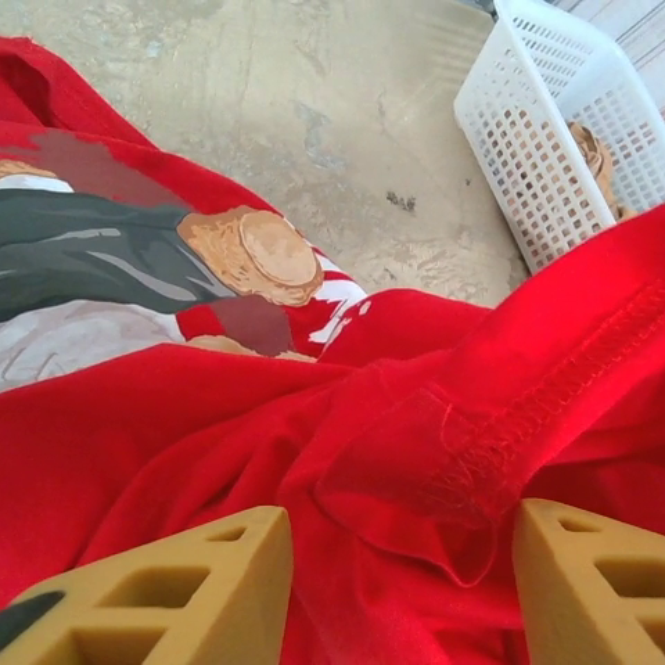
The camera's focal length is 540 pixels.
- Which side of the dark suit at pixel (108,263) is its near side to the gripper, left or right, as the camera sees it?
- right
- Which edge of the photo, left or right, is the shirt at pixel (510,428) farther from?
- left
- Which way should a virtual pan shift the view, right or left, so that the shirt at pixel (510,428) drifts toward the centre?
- right
